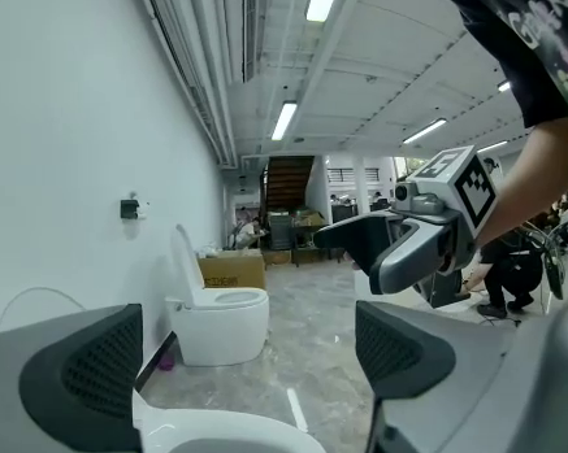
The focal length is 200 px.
depth from camera for the surface at (189,293)
Report lengths in feet. A rough figure will do. -> Roughly 4 feet
Which of these two is further from the camera: the surface at (212,55), the surface at (368,61)? -> The surface at (368,61)
I'd like the distance from the camera to the surface at (295,300). Report lengths in feet. A rough figure will do. -> Roughly 8 feet
How far is the surface at (255,105) from where the picture was taken? Report lengths in feet. A rough figure will do. -> Roughly 10 feet
What's the camera depth reading for the surface at (274,151)? Report lengths in feet. A rough figure will do. -> Roughly 15 feet
Using depth, how far is the surface at (274,151) from the surface at (295,300)? Report lengths in feet. A rough figure will do. -> Roughly 12 feet
Need depth of the surface at (154,249) from the camera. Report lengths in feet. A rough figure will do. -> Roughly 4 feet
Could you tell me how far apart the surface at (368,61) and the surface at (212,55) really are? Report lengths in feet. A rough figure will do. -> Roughly 7 feet
